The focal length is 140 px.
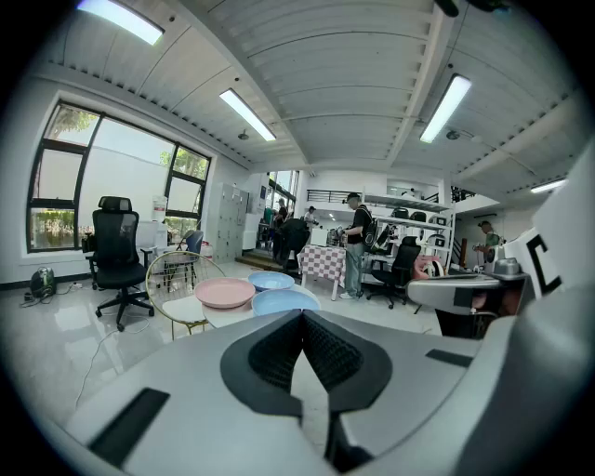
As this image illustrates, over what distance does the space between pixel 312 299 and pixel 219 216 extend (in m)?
2.96

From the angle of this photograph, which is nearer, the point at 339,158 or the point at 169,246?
the point at 169,246

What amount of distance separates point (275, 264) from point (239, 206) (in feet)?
5.51

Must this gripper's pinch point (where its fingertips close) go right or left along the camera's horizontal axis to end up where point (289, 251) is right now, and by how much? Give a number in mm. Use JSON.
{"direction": "left", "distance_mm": 181}

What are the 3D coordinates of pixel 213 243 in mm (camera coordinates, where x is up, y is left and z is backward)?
(-56, 1888, -2777)

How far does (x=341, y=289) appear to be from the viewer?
2.38m

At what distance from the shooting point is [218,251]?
285.8 centimetres

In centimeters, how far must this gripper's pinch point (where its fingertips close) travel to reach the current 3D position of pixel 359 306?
210.2

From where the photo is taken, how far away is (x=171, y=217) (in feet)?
7.68

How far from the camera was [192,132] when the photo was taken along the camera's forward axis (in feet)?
6.46

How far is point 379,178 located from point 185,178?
7.05 m

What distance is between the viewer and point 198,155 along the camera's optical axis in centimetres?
257.7

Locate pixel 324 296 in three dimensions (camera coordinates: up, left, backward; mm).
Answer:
(-865, -383, -2084)

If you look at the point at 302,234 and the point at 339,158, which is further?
the point at 339,158

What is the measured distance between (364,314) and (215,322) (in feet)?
5.93

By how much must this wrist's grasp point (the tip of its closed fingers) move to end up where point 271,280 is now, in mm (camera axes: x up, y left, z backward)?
(-171, 167, -658)

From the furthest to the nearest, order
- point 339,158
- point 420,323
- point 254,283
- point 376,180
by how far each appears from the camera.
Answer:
point 376,180 → point 339,158 → point 420,323 → point 254,283

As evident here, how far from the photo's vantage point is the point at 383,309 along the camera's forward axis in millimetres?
1745

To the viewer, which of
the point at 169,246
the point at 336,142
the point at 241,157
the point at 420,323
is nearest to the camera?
the point at 420,323

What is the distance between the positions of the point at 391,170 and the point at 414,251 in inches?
79.43

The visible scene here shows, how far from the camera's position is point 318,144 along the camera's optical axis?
103.80 inches

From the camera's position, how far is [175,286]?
1.52m

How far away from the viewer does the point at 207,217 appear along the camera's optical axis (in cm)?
285.9

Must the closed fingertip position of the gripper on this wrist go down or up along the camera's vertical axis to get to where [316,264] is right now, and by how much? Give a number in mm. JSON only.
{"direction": "down", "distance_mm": 297}

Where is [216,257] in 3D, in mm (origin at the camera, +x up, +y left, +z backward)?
(-361, 1834, -2794)

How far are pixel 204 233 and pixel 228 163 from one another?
1.90m

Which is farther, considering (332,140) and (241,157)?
(241,157)
